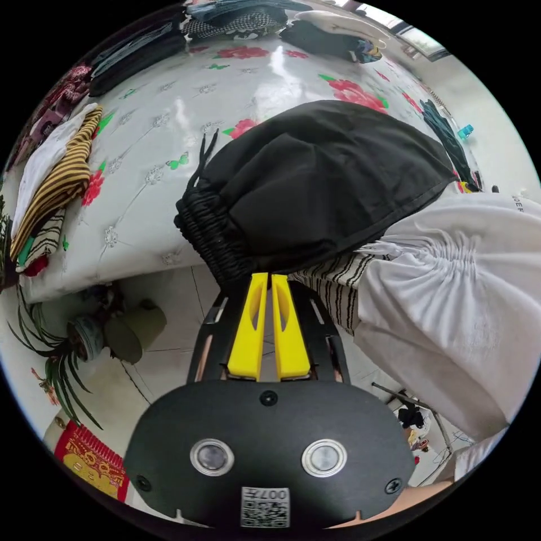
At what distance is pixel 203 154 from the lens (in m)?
0.183
